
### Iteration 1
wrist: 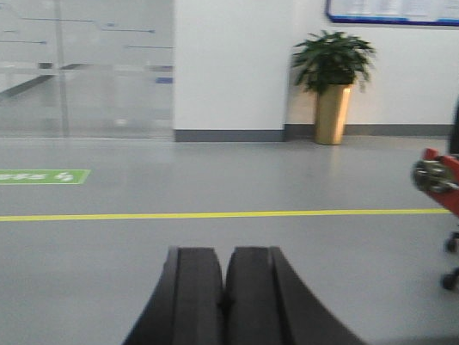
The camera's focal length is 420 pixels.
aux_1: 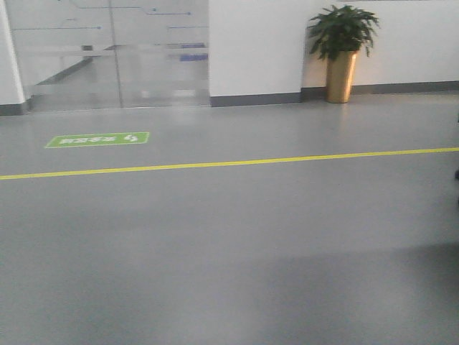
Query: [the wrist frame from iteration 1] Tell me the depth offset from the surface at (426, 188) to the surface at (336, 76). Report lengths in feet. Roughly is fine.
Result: 8 ft

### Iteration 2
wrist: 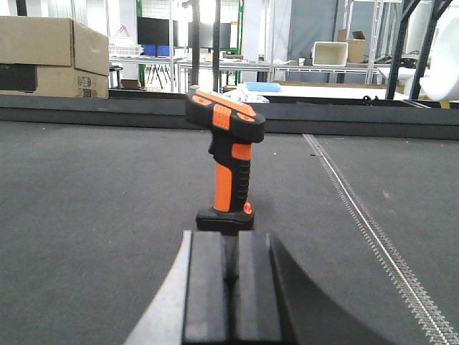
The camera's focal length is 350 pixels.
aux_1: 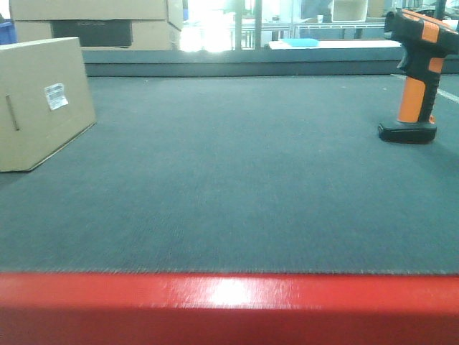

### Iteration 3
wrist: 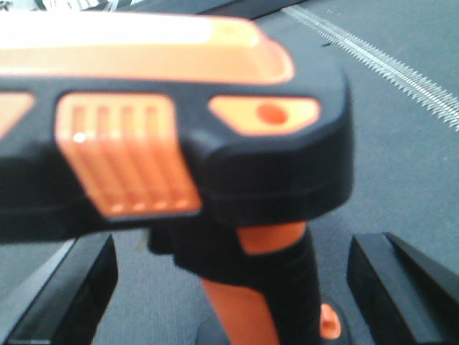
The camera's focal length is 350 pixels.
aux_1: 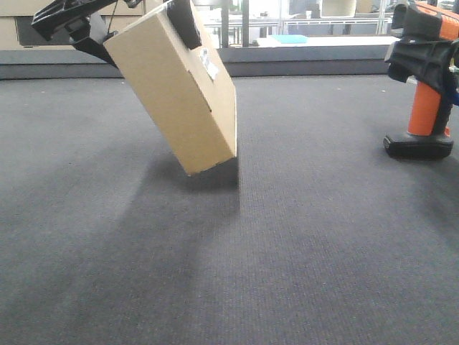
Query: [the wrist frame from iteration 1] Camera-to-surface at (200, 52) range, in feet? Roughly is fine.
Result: 11 ft
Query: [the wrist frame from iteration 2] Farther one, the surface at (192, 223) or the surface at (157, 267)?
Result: the surface at (192, 223)
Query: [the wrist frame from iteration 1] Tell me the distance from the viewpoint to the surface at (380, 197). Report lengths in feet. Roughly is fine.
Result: 8 ft
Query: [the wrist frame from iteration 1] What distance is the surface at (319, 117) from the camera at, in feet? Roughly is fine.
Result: 12 ft
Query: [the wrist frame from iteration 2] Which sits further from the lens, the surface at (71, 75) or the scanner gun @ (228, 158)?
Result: the surface at (71, 75)
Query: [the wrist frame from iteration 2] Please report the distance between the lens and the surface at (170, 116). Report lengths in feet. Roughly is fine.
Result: 3 ft
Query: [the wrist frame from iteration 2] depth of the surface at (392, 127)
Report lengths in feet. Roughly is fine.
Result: 3 ft
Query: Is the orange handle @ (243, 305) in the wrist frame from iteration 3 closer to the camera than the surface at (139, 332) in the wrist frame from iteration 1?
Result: no
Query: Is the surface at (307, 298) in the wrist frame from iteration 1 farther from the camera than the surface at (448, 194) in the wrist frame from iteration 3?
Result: no
